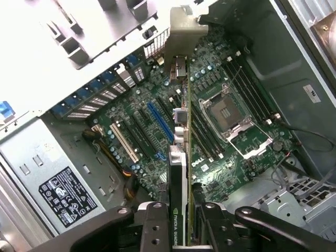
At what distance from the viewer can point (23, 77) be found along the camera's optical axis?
419 millimetres

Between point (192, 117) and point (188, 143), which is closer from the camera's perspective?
point (188, 143)

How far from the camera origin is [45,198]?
26.1cm

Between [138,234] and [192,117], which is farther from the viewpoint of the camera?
[192,117]

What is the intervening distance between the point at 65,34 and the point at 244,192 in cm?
49.0

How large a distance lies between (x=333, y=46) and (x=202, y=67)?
0.287 meters

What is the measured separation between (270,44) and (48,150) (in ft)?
1.171

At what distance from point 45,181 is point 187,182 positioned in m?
0.213

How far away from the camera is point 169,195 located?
0.133 metres

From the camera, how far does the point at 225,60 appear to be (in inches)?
15.89

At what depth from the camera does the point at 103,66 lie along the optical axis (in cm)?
25.4

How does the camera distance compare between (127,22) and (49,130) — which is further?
(127,22)

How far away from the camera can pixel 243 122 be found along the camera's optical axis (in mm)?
409

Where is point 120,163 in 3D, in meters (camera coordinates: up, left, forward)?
(-0.069, 0.093, 0.408)

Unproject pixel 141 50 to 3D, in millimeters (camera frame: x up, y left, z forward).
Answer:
(117, 40, 309)

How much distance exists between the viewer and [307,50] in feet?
0.860

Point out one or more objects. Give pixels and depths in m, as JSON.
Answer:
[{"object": "edge-on gpu", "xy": [179, 174], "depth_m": 0.132}, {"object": "processor socket", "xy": [228, 112], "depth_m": 0.412}]

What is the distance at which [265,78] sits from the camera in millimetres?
393
